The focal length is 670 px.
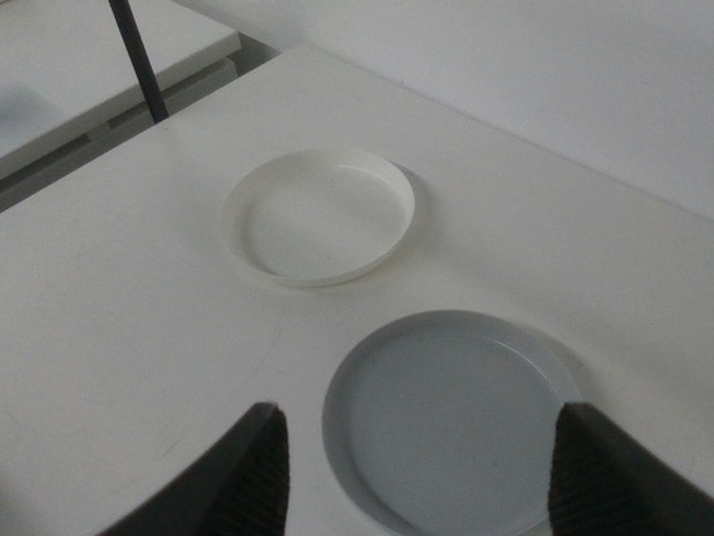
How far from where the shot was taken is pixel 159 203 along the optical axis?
0.702 metres

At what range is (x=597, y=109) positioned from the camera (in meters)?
0.635

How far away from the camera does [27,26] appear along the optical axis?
1.023m

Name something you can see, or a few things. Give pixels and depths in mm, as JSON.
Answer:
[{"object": "grey bowl", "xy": [449, 417], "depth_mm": 490}, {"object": "thin dark pole", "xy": [136, 60], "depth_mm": 746}]

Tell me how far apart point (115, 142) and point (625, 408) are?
705 millimetres

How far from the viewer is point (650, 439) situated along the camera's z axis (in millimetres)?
472

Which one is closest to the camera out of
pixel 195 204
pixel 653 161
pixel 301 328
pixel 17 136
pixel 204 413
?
pixel 204 413

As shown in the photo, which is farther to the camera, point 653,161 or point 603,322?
point 653,161

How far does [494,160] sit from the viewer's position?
0.707m

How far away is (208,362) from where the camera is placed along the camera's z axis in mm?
553

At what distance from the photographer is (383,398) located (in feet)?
1.655

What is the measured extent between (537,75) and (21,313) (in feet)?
1.742

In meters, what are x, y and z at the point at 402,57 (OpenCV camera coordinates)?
(0.053, -0.247, 0.790)

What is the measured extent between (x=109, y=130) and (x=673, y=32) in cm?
66.7

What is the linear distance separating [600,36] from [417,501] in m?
0.422

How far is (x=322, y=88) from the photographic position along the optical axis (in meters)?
0.831

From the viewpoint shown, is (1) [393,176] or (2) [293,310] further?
(1) [393,176]

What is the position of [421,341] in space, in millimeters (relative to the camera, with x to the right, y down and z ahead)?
(52, 59, 535)
